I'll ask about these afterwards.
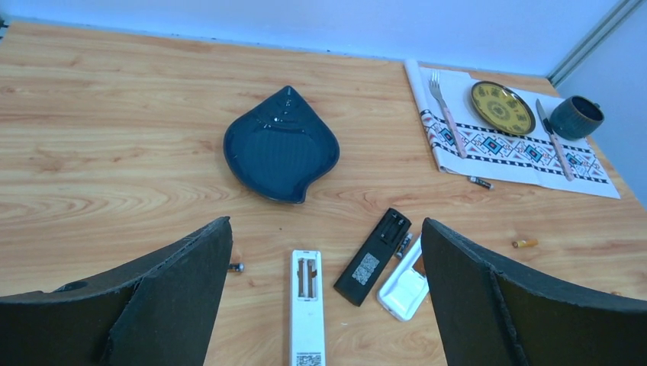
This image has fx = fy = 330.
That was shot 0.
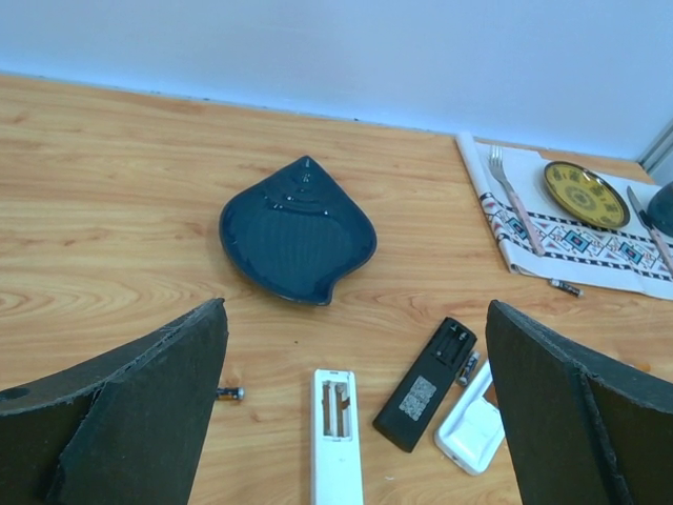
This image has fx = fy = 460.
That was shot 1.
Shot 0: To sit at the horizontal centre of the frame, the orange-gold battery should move left.
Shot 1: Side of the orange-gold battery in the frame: left.
